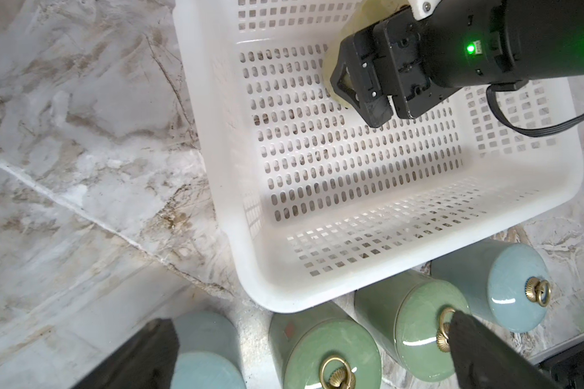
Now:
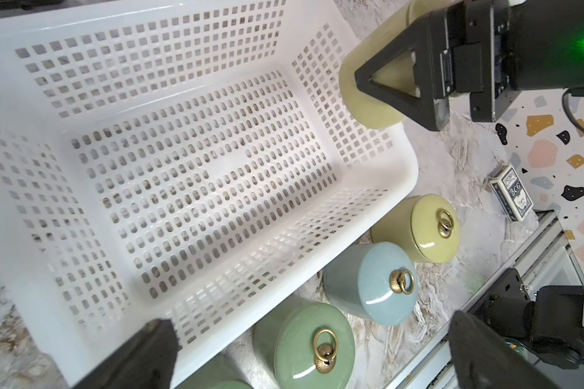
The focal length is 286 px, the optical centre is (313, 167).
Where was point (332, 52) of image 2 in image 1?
hidden
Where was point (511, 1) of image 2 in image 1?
moved
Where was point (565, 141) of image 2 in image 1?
out of view
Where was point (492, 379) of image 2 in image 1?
on the gripper
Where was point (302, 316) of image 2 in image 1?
[430, 288]
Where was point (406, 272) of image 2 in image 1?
[544, 282]
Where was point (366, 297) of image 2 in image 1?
[495, 294]
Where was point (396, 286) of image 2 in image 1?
[531, 294]
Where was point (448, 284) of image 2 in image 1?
[555, 312]
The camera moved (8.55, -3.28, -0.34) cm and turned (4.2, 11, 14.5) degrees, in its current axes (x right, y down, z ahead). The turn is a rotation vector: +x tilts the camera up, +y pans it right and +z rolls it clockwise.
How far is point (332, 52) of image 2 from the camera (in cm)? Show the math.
Match in image 1: hidden, so can't triangulate
Estimated depth ≈ 34.1 cm
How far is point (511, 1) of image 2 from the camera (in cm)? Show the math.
Match in image 1: it moved, so can't triangulate
Estimated depth ≈ 16.1 cm
